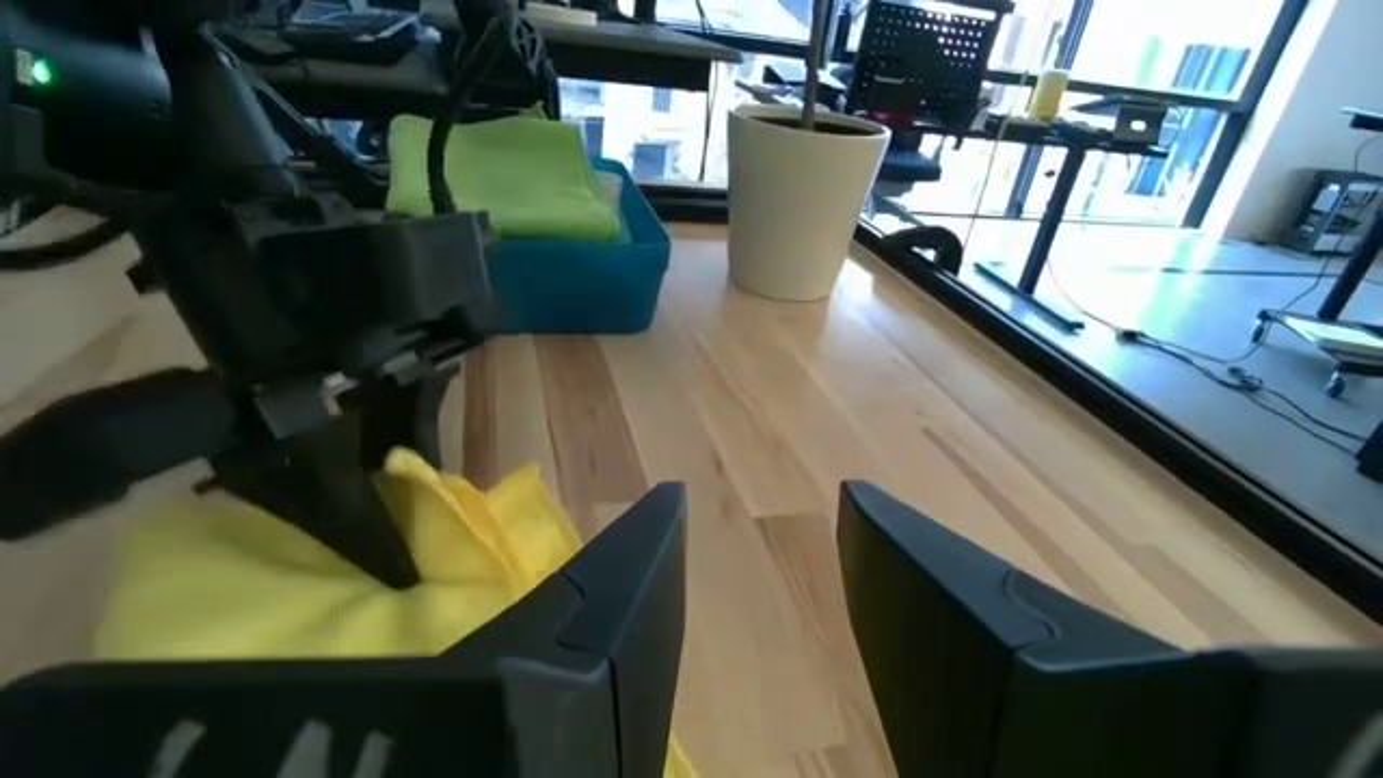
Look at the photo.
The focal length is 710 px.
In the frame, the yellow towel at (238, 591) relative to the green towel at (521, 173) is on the left.
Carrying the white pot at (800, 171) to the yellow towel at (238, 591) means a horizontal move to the left in the frame.
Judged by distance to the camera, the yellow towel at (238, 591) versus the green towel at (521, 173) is closer.
